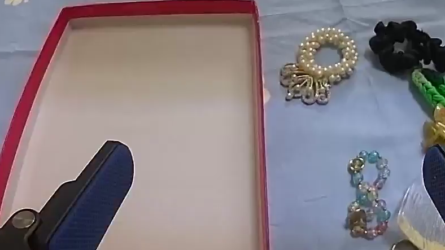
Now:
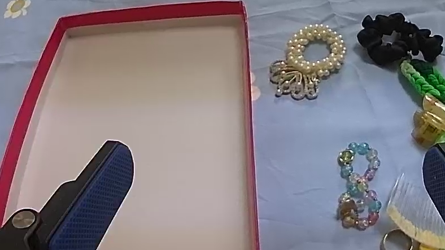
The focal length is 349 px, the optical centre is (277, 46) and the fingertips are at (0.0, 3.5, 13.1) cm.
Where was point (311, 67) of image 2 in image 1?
[322, 71]
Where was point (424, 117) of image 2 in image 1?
[435, 127]
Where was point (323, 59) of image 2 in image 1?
[335, 64]
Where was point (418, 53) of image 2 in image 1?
[430, 62]
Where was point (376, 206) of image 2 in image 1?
[385, 216]
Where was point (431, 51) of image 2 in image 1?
[442, 61]
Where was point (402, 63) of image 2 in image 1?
[413, 72]
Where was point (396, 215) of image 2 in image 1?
[405, 225]
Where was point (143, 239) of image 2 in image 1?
[147, 242]
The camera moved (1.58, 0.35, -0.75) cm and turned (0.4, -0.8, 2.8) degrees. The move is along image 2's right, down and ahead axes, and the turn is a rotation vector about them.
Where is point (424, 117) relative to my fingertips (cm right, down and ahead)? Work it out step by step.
In image 1: (435, 127)
Lens distortion: too large to triangulate
Depth ≈ 26.2 cm
Right of the camera ≈ 12.0 cm
Down from the camera ≈ 5.8 cm
From the fingertips = (right, down, depth) − fingertips = (12.0, 5.8, 26.2) − (0.0, 3.5, 13.1) = (12.0, 2.3, 13.1) cm
Is that point where the fingertips would close? no
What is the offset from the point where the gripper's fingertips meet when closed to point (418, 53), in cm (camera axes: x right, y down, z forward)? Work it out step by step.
In image 1: (430, 62)
Lens distortion: too large to triangulate
Depth ≈ 31.9 cm
Right of the camera ≈ 13.7 cm
Down from the camera ≈ 0.7 cm
From the fingertips = (right, down, depth) − fingertips = (13.7, 0.7, 31.9) − (0.0, 3.5, 13.1) = (13.7, -2.8, 18.8) cm
Is that point where the fingertips would close? no
